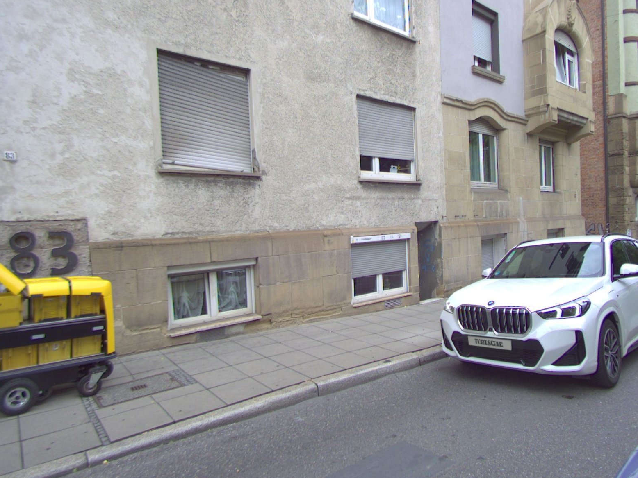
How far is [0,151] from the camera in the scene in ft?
15.7

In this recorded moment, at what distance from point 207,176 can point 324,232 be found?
2360mm

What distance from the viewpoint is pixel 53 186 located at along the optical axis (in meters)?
5.11

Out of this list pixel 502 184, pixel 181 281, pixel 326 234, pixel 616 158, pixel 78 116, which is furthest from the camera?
pixel 616 158

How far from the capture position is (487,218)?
11076 mm

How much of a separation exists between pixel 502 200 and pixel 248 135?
809cm

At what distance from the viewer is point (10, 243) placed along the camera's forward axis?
4800 millimetres

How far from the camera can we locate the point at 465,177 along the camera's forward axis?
10455 millimetres

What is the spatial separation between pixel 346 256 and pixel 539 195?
8601 mm

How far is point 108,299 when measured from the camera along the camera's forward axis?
4.37 metres

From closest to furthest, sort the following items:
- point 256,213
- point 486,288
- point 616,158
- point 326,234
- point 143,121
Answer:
point 486,288
point 143,121
point 256,213
point 326,234
point 616,158

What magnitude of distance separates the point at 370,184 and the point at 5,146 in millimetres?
5857

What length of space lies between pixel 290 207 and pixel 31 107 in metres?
3.81

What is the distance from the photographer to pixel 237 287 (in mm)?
6793

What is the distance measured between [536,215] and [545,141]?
9.34 feet

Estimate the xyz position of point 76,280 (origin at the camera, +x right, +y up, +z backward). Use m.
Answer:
(-2.45, -0.41, -4.22)

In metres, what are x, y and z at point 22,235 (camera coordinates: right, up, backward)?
(-3.45, 0.04, -4.88)

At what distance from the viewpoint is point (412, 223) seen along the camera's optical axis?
9.11 meters

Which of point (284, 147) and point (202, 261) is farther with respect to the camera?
point (284, 147)

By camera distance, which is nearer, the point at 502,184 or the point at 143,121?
the point at 143,121

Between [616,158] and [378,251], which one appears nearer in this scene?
[378,251]

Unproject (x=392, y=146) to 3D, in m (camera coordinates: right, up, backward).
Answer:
(1.63, 1.96, -8.89)

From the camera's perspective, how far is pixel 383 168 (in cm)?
1082
